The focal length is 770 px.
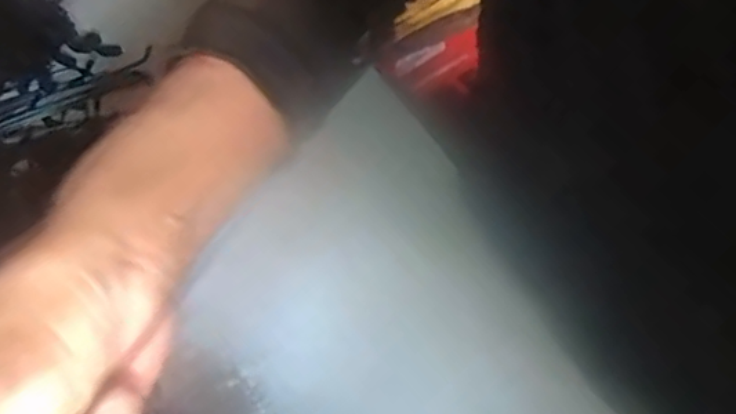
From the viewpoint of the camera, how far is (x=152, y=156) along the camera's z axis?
26.0 cm

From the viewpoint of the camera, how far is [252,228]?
327 millimetres

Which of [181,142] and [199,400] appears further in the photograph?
[199,400]

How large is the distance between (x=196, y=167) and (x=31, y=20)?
6.51 inches

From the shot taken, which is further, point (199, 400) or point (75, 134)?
point (75, 134)

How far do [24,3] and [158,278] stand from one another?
0.660 ft

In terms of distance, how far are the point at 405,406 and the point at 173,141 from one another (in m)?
0.128

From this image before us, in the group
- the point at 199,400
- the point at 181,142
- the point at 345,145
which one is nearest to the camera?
the point at 181,142

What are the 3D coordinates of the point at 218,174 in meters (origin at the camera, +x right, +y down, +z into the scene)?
(-0.054, -0.012, 0.280)

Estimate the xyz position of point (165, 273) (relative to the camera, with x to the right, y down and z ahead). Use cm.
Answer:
(-6.5, 2.1, 24.7)

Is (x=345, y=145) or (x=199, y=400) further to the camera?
(x=345, y=145)

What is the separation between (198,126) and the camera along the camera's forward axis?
276 mm

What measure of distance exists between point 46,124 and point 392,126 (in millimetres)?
170

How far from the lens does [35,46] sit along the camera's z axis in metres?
0.380

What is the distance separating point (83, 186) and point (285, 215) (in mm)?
106

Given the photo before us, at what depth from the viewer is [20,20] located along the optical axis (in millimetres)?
369

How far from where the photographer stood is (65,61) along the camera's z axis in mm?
392

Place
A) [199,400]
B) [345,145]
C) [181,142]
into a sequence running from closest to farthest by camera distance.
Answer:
[181,142]
[199,400]
[345,145]

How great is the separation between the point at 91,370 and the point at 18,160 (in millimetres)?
178

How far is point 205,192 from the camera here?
0.274 metres

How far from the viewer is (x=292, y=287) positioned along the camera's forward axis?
319 millimetres

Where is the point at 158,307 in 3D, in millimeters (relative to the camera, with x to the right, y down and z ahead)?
(-65, 30, 242)

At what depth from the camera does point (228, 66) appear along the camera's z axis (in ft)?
0.952
